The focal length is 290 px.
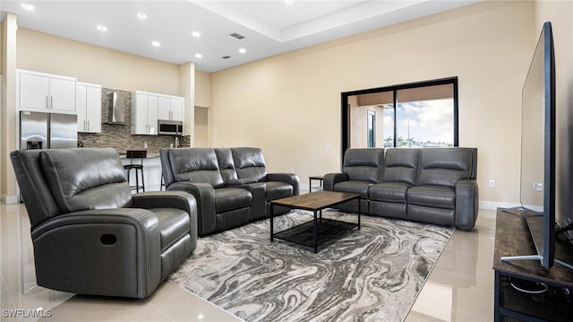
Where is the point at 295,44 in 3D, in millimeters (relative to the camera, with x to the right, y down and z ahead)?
(218, -2697, 6688)

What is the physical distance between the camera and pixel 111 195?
2299mm

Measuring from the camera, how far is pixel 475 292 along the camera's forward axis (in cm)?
199

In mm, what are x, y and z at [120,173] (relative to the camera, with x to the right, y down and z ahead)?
(-1498, 113, 2604)

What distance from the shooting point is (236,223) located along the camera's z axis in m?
3.60

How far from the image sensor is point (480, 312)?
5.74 feet

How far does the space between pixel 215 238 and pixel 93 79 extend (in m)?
5.68

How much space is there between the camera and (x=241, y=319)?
1.67 m

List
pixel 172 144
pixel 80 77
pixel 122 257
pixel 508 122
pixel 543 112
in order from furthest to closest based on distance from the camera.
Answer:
pixel 172 144, pixel 80 77, pixel 508 122, pixel 122 257, pixel 543 112

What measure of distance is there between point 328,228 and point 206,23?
4.52 m

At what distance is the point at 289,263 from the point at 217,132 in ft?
23.1

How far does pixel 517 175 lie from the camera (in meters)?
4.47

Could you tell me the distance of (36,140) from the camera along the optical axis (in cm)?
526

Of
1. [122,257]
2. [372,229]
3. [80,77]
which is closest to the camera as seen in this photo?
[122,257]

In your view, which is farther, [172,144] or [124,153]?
[172,144]

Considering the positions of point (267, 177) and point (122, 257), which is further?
point (267, 177)

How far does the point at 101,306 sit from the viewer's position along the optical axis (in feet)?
5.90

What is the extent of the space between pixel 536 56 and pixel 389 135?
433 centimetres

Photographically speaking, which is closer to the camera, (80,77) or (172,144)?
(80,77)

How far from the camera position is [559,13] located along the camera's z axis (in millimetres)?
2324

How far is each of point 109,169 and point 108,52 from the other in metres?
5.85

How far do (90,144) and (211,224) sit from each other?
502cm

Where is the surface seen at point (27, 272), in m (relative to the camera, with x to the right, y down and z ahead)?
(-2.05, 0.88, 2.28)
